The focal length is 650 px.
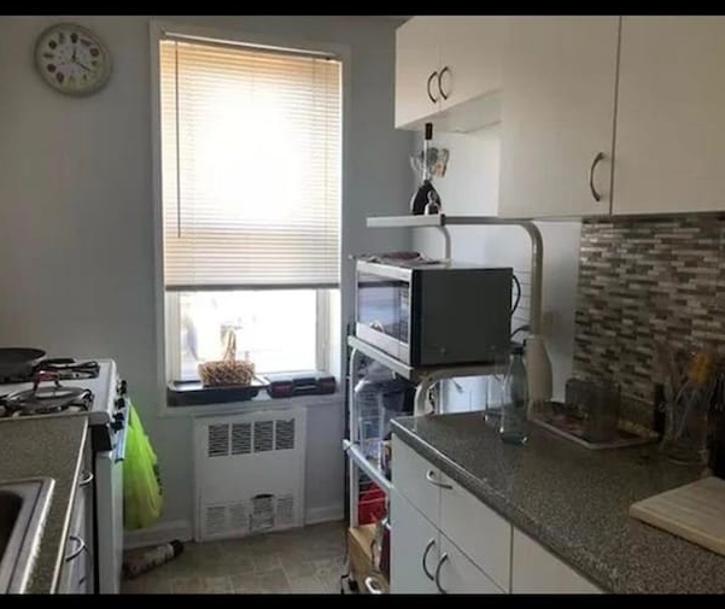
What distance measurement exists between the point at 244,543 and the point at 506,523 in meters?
1.95

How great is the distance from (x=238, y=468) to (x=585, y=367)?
1.69 metres

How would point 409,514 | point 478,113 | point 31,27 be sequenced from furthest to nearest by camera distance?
point 31,27 > point 478,113 > point 409,514

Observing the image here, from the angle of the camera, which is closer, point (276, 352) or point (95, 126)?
point (95, 126)

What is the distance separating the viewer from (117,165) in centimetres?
271

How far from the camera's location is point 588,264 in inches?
76.3

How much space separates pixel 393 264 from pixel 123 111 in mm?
1408

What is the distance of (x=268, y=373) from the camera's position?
3.15 metres

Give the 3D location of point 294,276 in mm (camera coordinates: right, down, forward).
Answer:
(-315, -129, 3034)

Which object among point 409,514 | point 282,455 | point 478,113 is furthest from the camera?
point 282,455

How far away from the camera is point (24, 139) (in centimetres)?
257

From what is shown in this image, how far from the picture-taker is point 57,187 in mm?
2635

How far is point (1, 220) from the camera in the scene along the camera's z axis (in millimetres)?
2575

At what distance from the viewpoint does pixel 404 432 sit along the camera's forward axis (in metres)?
1.76

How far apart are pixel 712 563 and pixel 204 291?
2293mm

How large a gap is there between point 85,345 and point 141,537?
88cm

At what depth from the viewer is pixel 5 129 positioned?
8.37ft

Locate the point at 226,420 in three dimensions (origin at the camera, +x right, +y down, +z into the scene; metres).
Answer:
(-0.61, 0.52, 2.93)

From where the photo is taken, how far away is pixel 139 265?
9.11ft

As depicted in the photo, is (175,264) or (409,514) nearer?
(409,514)

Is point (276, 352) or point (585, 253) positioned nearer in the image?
point (585, 253)

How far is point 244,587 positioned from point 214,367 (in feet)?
3.08

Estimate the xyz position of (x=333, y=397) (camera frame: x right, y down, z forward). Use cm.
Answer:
(-14, 45, 311)
